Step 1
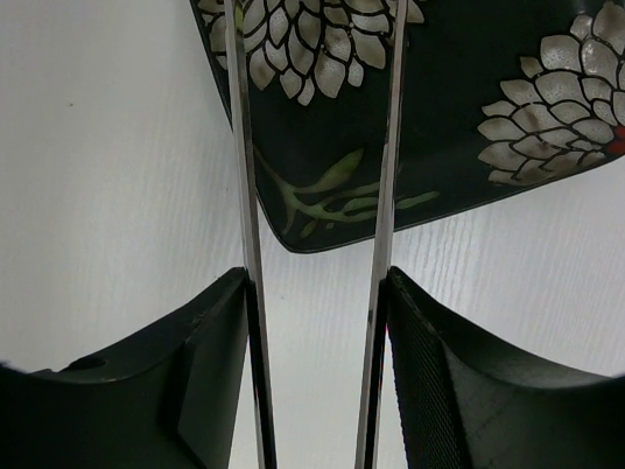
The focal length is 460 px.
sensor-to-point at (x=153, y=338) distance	4 in
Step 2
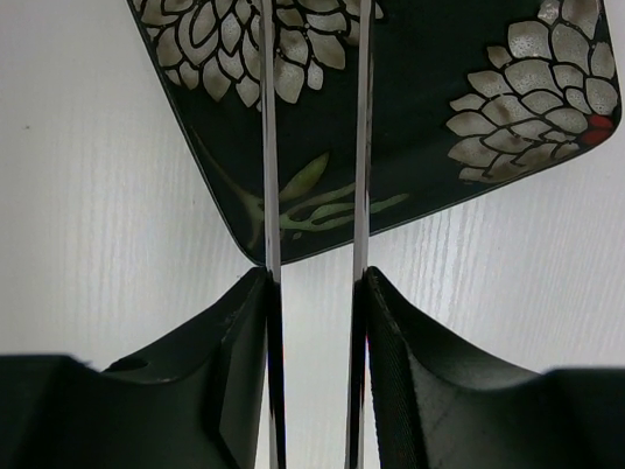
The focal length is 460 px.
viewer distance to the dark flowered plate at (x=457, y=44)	8 in
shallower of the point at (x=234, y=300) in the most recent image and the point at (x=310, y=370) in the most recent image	The point at (x=234, y=300) in the most recent image
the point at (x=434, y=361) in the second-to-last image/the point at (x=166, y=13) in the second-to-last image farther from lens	The point at (x=166, y=13) in the second-to-last image
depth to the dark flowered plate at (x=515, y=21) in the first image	9 in
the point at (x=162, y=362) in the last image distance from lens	3 in
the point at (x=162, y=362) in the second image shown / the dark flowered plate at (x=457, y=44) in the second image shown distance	8 in
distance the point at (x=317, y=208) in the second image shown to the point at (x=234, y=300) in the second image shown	4 in
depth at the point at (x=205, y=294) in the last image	10 in
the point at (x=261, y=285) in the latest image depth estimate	5 in
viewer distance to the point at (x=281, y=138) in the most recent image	9 in
